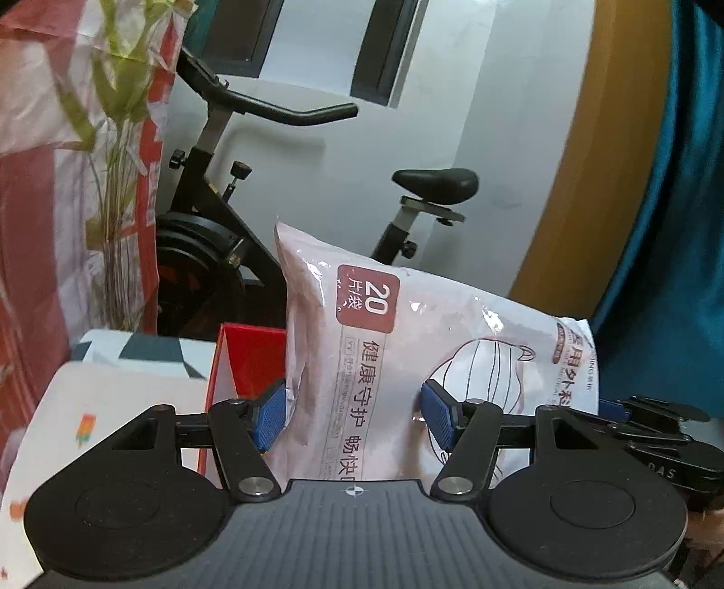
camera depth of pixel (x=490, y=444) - 7.2 centimetres.
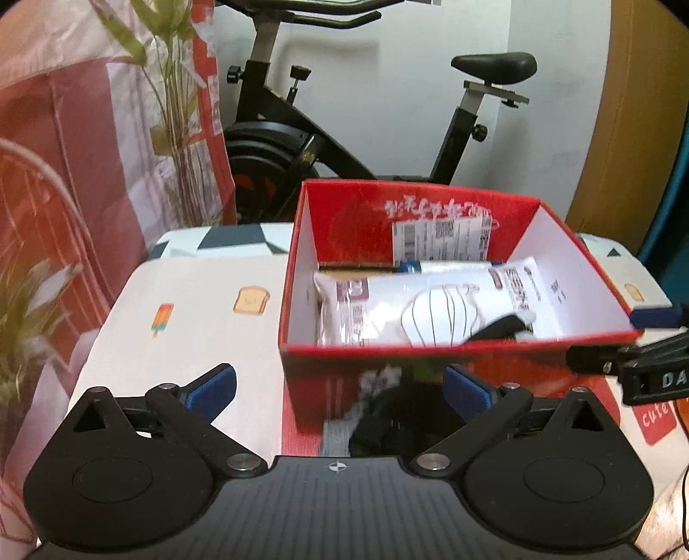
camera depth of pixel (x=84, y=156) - 24.4 centimetres.
